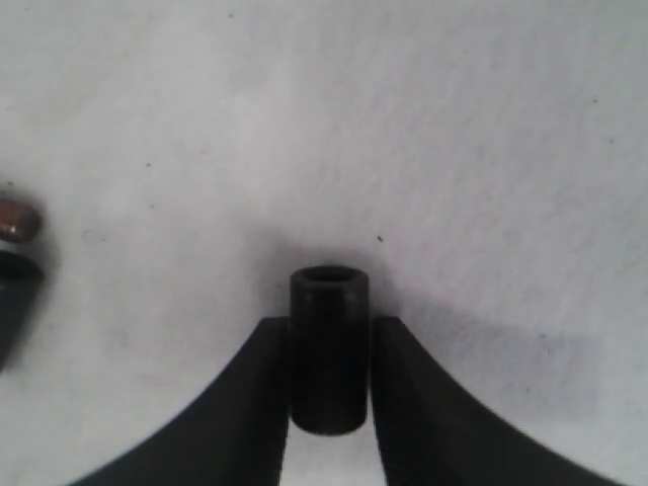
Measured along its longest side, the sleeve is about 1.4 inches.
The true width of the sleeve is 0.6 inches.
